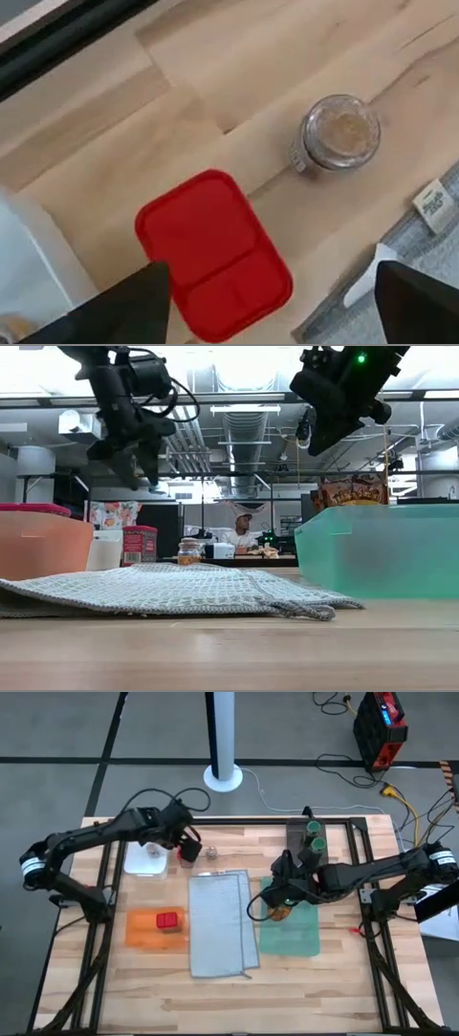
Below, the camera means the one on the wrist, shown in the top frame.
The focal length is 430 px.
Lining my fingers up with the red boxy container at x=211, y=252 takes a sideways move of two centimetres left.
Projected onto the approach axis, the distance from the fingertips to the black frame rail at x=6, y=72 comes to seventeen centimetres.
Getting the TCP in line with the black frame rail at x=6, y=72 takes fifteen centimetres left and four centimetres up.
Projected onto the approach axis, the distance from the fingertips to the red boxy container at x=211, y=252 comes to seven centimetres.
